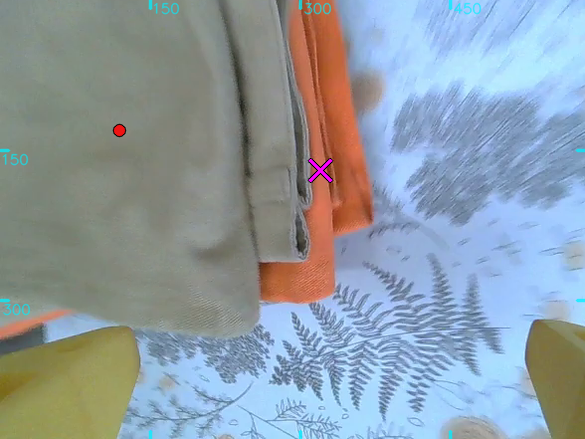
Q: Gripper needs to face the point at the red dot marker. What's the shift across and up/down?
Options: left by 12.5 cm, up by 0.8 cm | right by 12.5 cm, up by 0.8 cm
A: left by 12.5 cm, up by 0.8 cm
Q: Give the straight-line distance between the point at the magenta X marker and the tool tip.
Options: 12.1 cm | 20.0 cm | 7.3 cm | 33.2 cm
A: 12.1 cm
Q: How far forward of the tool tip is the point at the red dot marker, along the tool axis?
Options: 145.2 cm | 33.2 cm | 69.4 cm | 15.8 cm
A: 15.8 cm
